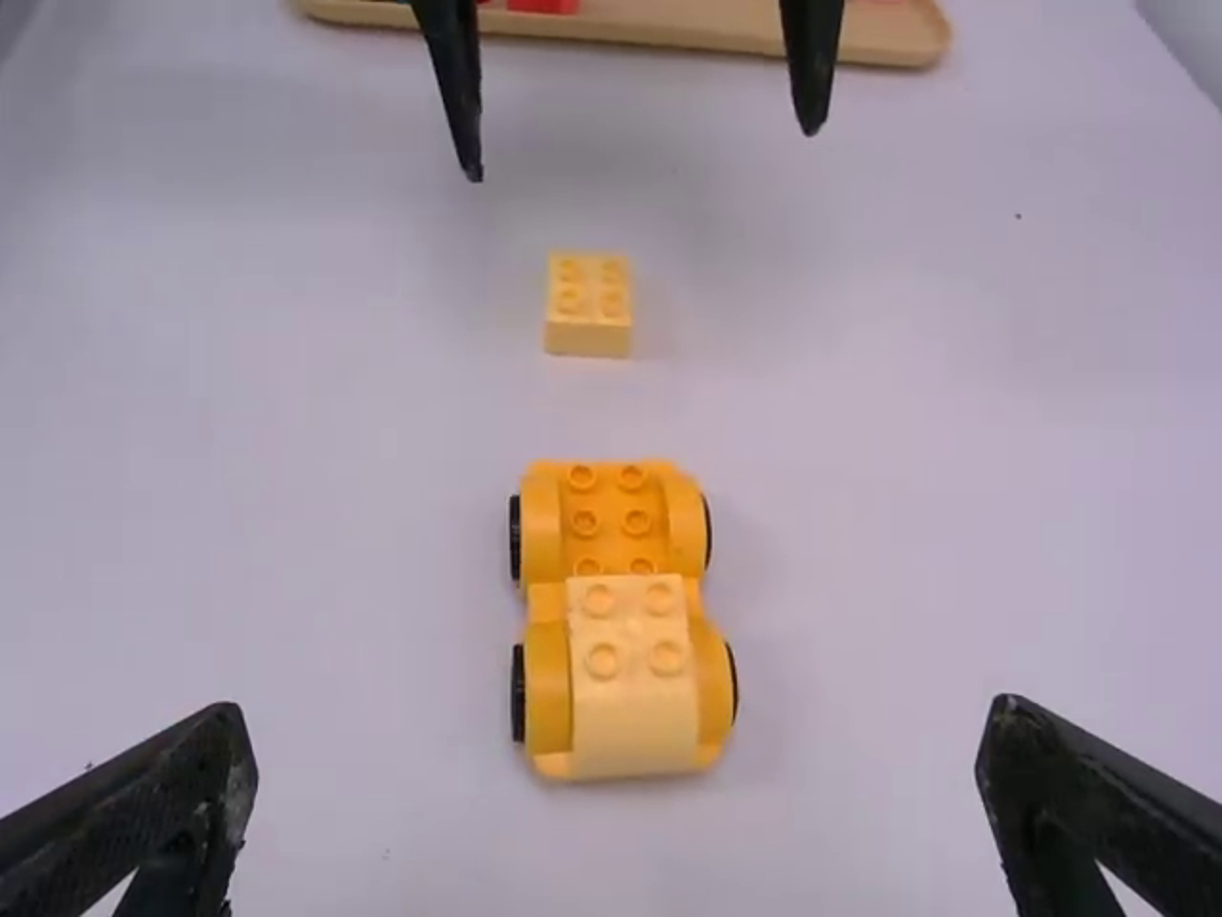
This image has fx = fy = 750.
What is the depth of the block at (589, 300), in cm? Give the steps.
Actual size ≈ 4.0 cm
Edge pixels: (586, 356), (593, 255)
Apparent size = √((593 − 586)² + (356 − 255)²) = 101 px
Distance from the camera = focal length × actual size / apparent size = 750 × 4.0 / 101 = 29.7 cm
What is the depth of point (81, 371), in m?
0.259
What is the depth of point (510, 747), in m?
0.212
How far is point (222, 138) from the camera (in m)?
0.330
